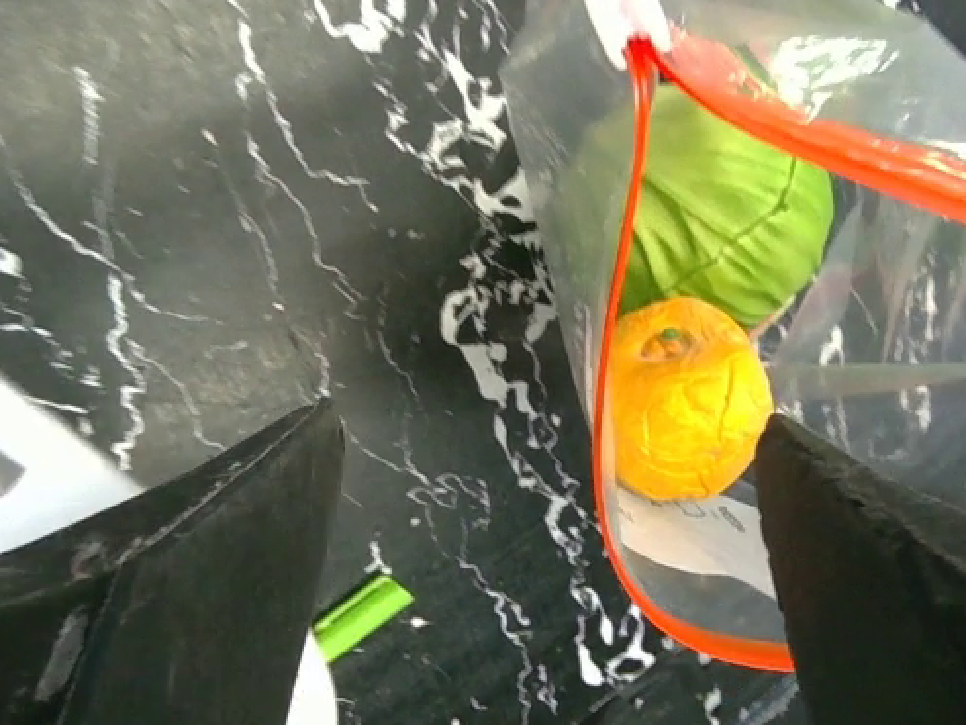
> What's the range from the camera to the bag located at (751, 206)? Report lengths in millimeters. Number only.
272
> Do you need to move left to be aligned with the bag?
No
